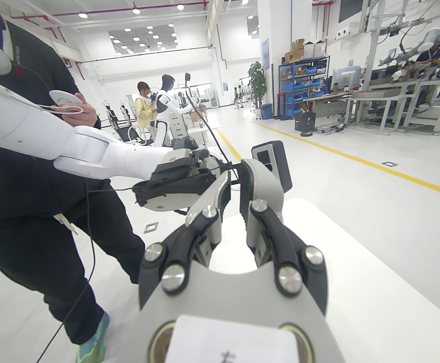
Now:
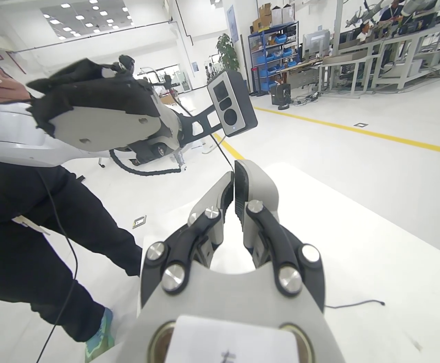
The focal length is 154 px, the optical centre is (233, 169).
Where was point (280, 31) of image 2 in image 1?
[311, 63]
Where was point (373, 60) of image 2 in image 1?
[406, 99]
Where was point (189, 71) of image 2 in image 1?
[219, 90]
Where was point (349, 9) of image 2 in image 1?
[383, 50]
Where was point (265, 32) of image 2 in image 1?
[296, 63]
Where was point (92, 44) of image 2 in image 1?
[142, 60]
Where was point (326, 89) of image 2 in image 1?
[353, 122]
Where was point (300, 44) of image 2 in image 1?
[329, 77]
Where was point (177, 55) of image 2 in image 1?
[211, 75]
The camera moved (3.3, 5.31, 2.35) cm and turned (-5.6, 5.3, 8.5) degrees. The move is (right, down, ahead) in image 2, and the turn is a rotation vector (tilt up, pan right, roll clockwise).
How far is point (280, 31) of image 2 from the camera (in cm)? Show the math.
Match in image 1: (311, 63)
Lens distortion: small
With the camera's turn undone = (311, 63) rotated by (5.6, -5.3, -8.5) degrees = (281, 34)
Shift in y = 34 - 31 = 3 px, too small to triangulate
Estimated depth ~ 421.7 cm
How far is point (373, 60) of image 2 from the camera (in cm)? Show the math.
Match in image 1: (406, 99)
Lens distortion: small
With the camera's turn undone = (406, 99) rotated by (5.6, -5.3, -8.5) degrees = (373, 64)
Shift in y = 64 - 60 = 4 px, too small to triangulate
Estimated depth ~ 282.8 cm
